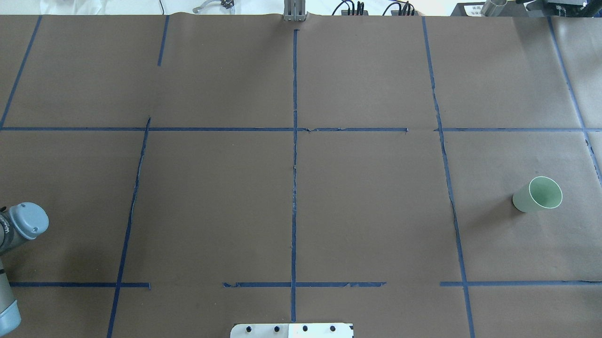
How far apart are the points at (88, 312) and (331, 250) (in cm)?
56.2
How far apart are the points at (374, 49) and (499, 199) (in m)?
0.54
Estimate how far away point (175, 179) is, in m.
0.85
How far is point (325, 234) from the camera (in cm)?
79.6
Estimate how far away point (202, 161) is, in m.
0.86
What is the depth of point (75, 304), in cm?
73.4
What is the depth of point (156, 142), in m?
0.88
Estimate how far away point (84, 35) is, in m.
1.00
